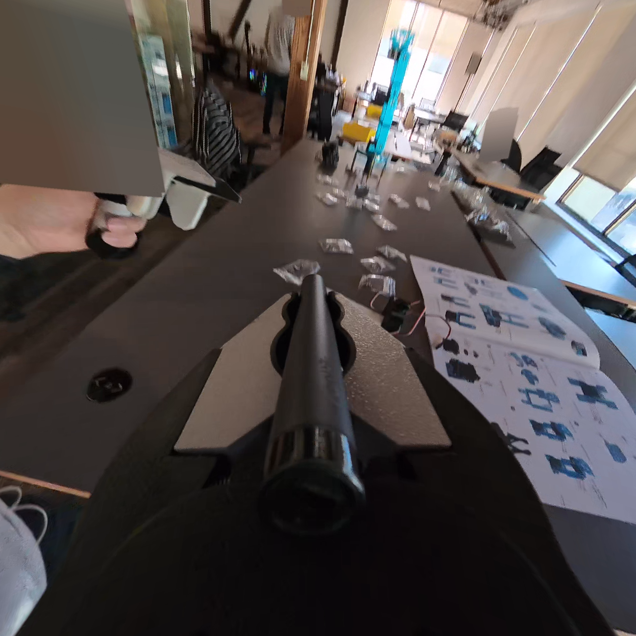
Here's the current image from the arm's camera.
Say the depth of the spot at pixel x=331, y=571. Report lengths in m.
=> Looks like 0.042 m.
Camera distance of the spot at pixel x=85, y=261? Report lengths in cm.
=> 178.8 cm from the camera.
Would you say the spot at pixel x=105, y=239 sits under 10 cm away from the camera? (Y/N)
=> N.
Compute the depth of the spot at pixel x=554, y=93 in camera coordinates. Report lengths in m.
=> Maybe 4.733 m.
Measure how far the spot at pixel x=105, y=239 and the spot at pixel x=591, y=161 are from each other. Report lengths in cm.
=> My estimate is 597.7 cm.
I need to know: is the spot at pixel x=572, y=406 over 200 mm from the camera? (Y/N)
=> Y.
